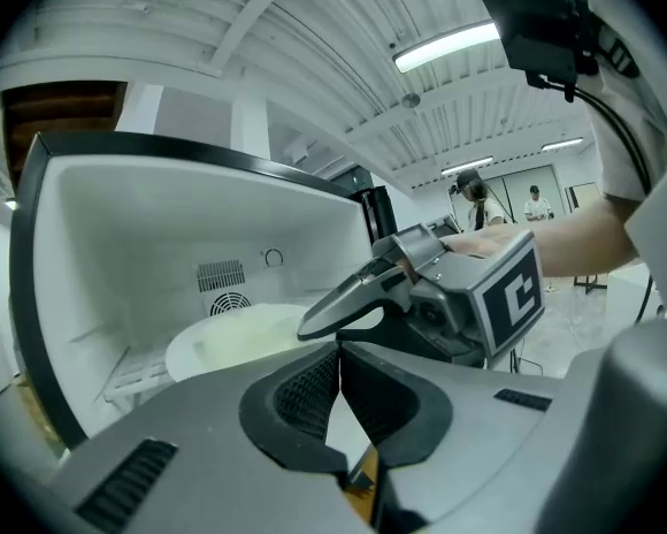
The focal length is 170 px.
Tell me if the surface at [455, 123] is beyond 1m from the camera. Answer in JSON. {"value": true}
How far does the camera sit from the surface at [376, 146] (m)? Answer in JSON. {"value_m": 3.58}
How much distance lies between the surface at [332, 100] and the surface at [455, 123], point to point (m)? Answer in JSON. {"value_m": 2.92}
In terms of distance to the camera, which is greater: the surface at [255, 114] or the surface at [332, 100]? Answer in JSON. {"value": "surface at [332, 100]"}
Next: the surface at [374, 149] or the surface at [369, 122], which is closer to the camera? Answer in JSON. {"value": "surface at [369, 122]"}
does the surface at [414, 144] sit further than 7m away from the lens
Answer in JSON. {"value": false}
